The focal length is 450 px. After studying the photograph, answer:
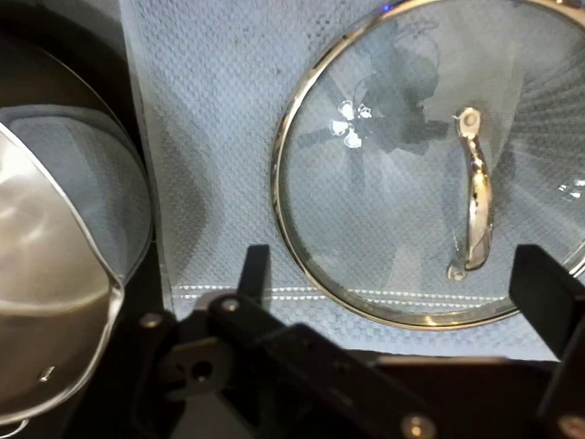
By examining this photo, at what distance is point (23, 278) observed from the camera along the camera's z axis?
37.6cm

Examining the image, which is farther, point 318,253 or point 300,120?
point 318,253

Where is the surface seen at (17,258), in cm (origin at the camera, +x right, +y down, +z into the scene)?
(-22.1, 3.1, 36.9)

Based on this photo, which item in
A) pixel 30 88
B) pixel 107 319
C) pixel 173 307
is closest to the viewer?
pixel 30 88

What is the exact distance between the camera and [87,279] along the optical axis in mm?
371

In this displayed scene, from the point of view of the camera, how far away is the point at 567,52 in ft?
0.900

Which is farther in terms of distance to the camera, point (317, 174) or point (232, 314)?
point (317, 174)

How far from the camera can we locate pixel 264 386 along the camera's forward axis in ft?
0.319

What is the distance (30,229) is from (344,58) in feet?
0.890

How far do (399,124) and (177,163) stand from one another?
0.157 m

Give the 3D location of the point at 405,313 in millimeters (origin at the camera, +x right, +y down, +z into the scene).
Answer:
(93, 77, 362)

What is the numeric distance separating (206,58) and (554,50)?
22.0 centimetres

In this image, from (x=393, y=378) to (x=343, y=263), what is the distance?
26.6cm

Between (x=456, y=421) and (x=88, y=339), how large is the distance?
0.984 feet

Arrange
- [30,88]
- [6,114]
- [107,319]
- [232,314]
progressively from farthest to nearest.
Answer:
[107,319] → [30,88] → [6,114] → [232,314]

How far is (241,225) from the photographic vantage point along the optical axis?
0.338m

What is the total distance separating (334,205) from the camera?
328 mm

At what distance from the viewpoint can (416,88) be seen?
0.952ft

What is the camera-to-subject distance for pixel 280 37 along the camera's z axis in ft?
0.932

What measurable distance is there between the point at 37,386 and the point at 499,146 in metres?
0.354

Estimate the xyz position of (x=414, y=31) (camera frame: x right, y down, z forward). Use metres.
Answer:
(0.076, -0.118, 0.278)

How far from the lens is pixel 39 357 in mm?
342
